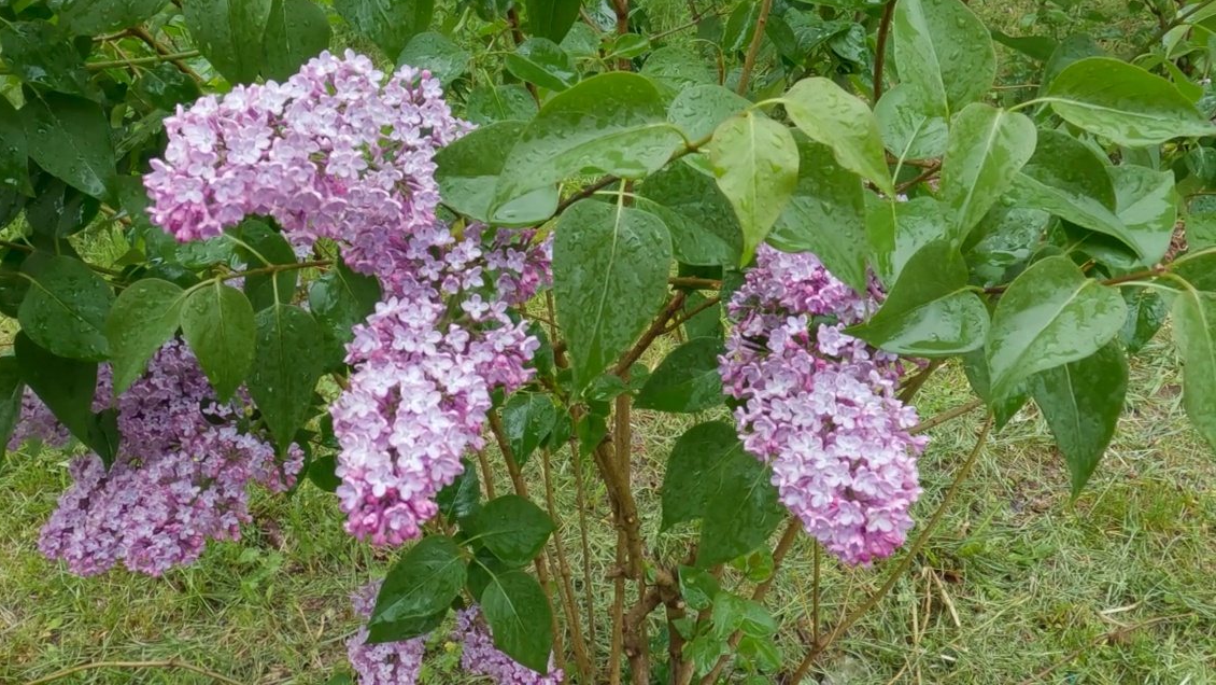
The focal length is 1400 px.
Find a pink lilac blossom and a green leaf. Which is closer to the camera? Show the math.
Pink lilac blossom: pixel (384, 234), depth ≈ 72.8 cm
Green leaf: pixel (591, 136), depth ≈ 59.3 cm
Compare the depths: 59.3 < 72.8
Closer to the camera: green leaf
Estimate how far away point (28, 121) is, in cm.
81.8
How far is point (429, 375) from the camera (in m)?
0.678
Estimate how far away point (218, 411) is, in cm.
93.8
